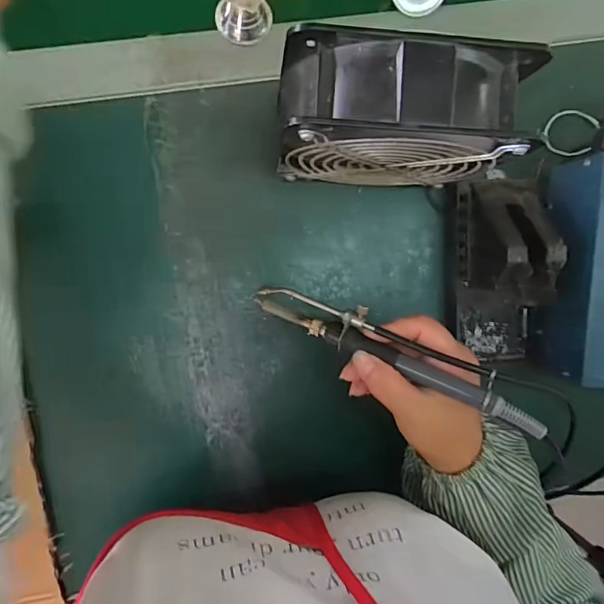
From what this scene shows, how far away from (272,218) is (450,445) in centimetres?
22.2

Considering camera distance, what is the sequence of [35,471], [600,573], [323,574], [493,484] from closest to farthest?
[323,574] < [493,484] < [35,471] < [600,573]

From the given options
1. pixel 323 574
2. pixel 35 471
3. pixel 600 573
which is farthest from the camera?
pixel 600 573

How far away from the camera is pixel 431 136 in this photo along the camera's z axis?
0.838 feet

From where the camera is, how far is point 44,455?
1.364 ft

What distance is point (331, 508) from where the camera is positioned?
33.1cm

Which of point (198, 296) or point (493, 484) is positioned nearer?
point (493, 484)

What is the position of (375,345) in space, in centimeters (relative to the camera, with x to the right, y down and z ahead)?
(4.9, 2.9, 31.5)

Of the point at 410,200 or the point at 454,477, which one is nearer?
the point at 454,477

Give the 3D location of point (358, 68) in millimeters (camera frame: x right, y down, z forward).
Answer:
(30, -126, 254)

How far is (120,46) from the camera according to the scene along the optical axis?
0.366 m

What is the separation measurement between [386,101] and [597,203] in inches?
8.09

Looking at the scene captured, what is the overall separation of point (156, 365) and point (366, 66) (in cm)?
27.5

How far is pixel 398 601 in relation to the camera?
0.262 meters

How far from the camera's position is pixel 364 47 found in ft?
0.822

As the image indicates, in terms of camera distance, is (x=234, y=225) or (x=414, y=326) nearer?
(x=414, y=326)

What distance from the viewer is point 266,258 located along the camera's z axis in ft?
1.309

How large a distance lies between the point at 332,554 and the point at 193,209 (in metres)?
0.273

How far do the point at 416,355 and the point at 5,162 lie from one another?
28.2 centimetres

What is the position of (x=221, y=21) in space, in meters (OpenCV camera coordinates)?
(-0.064, -0.222, 0.373)

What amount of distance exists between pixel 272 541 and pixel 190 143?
299 millimetres

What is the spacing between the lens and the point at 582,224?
1.207 ft

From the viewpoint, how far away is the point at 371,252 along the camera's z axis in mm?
408
